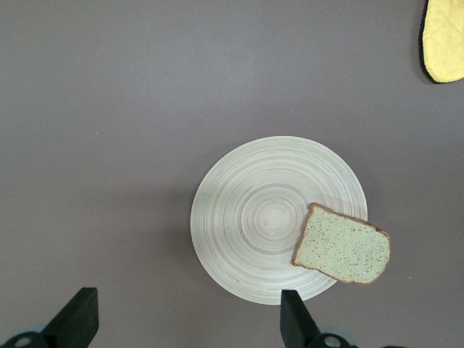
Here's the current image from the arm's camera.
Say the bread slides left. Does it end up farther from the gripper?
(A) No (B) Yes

(A) No

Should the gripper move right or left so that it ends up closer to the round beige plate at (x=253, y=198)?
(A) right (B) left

(A) right

